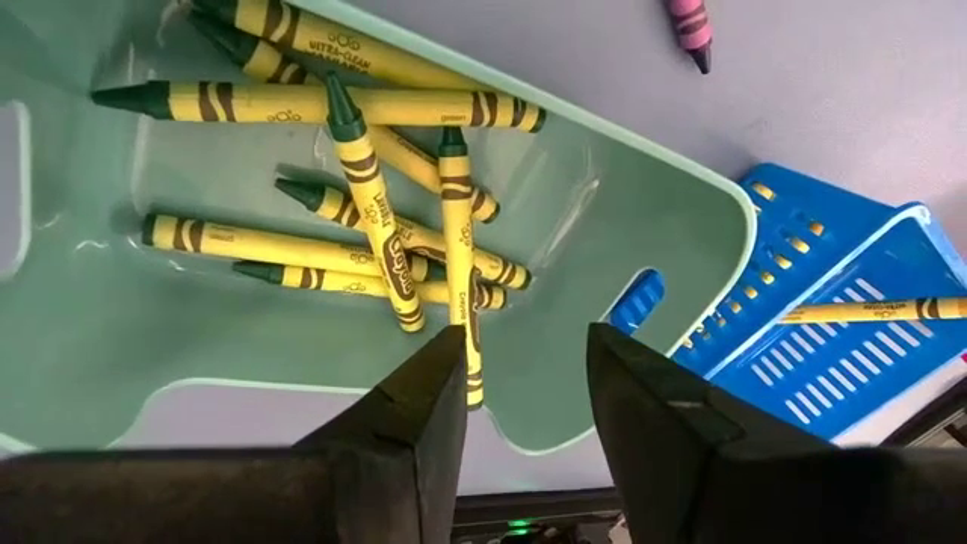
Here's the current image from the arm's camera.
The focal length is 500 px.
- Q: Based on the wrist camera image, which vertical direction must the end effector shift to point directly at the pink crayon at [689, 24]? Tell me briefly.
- The gripper should go up.
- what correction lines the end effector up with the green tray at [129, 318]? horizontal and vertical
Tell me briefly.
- Shift it 3.9 in left and 0.1 in up.
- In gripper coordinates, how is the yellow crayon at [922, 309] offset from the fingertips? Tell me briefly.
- It's 6.3 in right, 1.0 in down and 3.1 in forward.
